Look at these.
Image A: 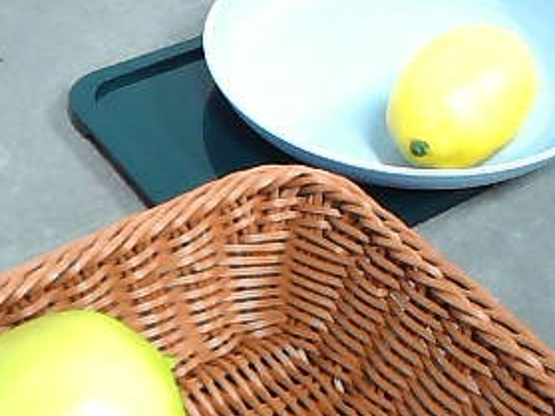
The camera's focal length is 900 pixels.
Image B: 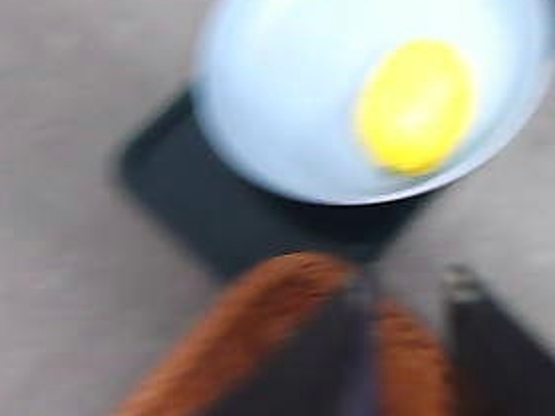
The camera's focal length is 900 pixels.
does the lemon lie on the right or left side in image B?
Right.
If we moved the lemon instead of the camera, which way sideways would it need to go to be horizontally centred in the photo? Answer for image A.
Left.
